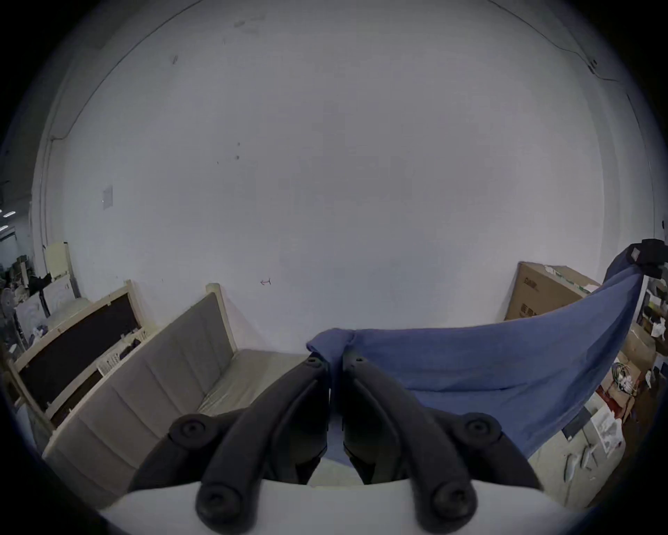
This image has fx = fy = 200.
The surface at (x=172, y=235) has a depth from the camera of 78.4 centimeters.
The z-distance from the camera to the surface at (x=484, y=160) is 59.7 centimeters.
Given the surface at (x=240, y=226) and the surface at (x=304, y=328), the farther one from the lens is the surface at (x=304, y=328).
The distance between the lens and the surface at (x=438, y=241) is 73.3 centimeters.
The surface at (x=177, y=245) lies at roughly 79.9 centimeters from the camera.
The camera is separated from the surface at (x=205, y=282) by 84.9 centimeters.
